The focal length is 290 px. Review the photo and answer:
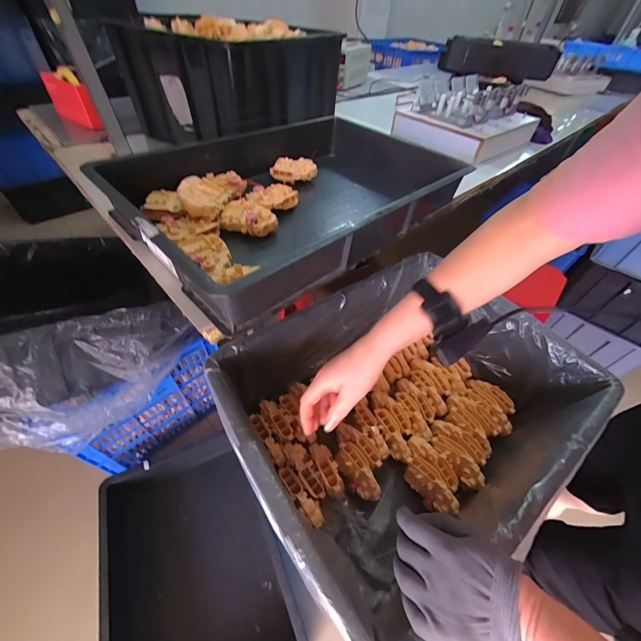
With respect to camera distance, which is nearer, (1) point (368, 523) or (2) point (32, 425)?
(1) point (368, 523)

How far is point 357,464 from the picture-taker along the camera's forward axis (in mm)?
510

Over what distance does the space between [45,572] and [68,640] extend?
0.228 meters

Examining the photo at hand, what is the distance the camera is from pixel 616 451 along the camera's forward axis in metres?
0.492

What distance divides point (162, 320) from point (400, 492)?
65.2 cm

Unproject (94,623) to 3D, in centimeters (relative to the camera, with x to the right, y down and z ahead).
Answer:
(-56.2, 75.4, 72.7)

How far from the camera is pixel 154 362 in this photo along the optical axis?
734 millimetres

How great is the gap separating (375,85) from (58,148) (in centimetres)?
173.5

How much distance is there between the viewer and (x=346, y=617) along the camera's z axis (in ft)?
0.887

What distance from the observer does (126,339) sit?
66.9 cm

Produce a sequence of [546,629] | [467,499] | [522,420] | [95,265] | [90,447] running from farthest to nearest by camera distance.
[95,265] > [90,447] > [522,420] > [467,499] > [546,629]

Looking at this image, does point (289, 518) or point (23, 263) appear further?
point (23, 263)

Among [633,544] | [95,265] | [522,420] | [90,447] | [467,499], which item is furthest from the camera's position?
[95,265]

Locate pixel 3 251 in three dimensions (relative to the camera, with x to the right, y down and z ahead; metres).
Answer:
(-0.824, -0.179, 0.760)

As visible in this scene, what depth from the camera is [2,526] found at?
0.942 meters

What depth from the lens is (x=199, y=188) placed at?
511 millimetres

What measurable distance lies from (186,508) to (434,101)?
61.30 inches

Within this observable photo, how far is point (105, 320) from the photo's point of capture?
2.142 feet

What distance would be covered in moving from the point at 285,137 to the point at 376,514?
2.735 ft

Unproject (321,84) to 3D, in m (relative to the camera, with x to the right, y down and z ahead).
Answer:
(0.003, -0.721, 0.891)

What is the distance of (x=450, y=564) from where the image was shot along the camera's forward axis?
277mm

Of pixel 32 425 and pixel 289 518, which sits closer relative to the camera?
pixel 289 518

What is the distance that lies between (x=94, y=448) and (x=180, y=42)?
1.016 meters
